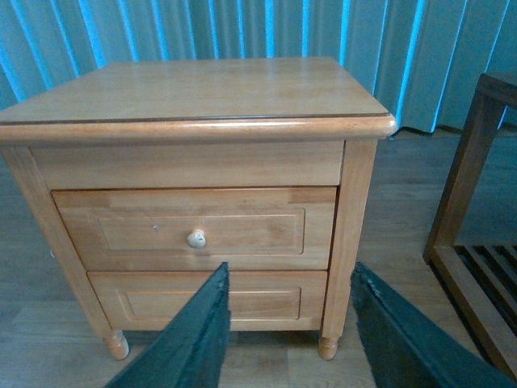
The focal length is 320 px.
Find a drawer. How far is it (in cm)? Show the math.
Position in the image: (268, 229)
Edge pixels: (68, 230), (332, 228)
Size in pixels = √((332 − 68)² + (230 − 228)²) = 264 px
Actual size ≈ 36.7 cm
Depth = focal length × actual size / size in pixels = 320 × 36.7 / 264 = 44.5 cm
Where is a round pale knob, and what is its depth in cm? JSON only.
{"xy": [196, 240], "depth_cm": 42.8}
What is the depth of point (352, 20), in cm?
130.9
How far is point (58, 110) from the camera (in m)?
0.392
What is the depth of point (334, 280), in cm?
49.3
